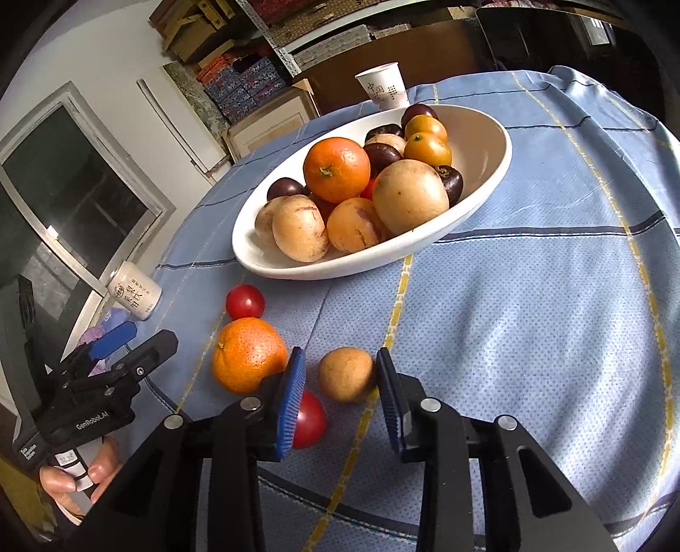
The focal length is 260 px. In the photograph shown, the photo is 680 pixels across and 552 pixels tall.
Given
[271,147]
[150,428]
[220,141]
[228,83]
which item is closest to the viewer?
[150,428]

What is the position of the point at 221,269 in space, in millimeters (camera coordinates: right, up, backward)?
(-140, 23, -281)

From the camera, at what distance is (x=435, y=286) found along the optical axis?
14.1 centimetres

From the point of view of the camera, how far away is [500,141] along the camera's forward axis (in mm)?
142

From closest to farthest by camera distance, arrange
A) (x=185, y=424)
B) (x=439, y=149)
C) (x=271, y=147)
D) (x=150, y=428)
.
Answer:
(x=185, y=424)
(x=439, y=149)
(x=150, y=428)
(x=271, y=147)

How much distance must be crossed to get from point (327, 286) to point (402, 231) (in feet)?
0.219

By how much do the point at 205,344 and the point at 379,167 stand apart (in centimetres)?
21.0

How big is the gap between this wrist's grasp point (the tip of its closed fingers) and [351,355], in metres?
0.017

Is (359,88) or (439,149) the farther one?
(359,88)

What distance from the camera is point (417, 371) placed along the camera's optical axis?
120mm

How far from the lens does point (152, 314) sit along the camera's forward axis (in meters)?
0.329

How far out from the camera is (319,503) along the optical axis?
0.097 metres

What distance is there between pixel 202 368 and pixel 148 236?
1331mm

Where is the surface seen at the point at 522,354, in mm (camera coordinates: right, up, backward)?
(83, -30, -97)

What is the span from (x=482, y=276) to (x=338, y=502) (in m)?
0.139

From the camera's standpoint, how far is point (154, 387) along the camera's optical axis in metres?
0.218

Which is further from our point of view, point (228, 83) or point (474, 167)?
point (228, 83)

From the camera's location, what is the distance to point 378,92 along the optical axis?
32.0 centimetres

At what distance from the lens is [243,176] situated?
50.1cm

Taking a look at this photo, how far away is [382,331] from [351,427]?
0.054m

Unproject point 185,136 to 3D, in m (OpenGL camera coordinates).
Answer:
(-0.923, 0.903, -1.150)

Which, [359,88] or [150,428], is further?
[359,88]

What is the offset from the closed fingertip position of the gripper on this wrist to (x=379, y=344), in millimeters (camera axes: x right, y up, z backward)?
(19, 7, -8)

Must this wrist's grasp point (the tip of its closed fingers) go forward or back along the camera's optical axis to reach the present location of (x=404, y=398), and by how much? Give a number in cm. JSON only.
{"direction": "back", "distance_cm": 5.1}

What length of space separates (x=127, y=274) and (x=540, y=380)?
45.9 cm

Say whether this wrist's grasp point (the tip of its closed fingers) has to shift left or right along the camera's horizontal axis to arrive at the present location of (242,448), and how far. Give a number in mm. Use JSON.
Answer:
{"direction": "left", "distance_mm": 26}

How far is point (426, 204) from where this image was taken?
4.81 inches
